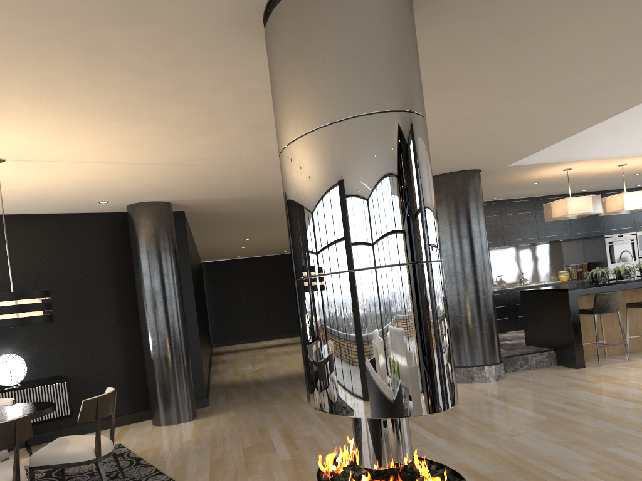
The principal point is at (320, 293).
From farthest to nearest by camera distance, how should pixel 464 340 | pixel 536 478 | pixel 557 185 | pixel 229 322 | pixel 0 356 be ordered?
pixel 229 322, pixel 557 185, pixel 464 340, pixel 0 356, pixel 536 478

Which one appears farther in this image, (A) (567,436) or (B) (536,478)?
(A) (567,436)

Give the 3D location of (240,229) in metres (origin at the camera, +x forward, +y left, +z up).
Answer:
(10.44, 1.52, 1.21)

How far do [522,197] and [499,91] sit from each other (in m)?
6.97

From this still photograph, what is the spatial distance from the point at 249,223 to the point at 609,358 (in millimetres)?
6080

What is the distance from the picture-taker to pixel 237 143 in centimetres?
468

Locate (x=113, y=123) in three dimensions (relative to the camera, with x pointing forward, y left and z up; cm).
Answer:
(382, 143, 118)

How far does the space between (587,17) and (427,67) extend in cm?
91

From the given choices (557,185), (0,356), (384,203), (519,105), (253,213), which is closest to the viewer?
(384,203)

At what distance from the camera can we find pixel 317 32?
2210mm

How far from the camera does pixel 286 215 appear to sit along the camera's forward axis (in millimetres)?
2603

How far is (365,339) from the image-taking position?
2184 millimetres

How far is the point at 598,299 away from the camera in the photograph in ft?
23.8

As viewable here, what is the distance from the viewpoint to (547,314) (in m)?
7.78

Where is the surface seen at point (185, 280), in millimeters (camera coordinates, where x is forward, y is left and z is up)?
(7609, 1866, 173)

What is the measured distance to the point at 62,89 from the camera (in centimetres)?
317

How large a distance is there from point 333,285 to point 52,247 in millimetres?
5588

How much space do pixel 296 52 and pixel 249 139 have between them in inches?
93.4

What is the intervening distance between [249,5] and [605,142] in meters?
6.48

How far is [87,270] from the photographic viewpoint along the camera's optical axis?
6933mm

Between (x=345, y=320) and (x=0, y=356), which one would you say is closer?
(x=345, y=320)

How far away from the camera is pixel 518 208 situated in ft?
34.6

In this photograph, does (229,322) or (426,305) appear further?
(229,322)
